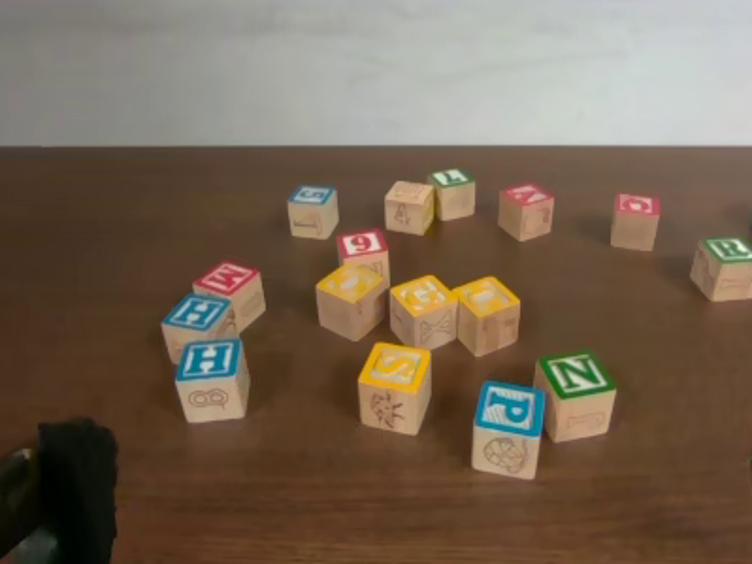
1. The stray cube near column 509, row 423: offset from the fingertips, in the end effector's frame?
right: 43mm, then down: 128mm, then forward: 139mm
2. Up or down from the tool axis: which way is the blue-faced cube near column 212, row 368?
down
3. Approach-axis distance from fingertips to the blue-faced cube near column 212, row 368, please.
approx. 173mm
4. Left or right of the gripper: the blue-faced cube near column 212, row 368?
left
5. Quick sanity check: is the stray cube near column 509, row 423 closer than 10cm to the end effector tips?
nope
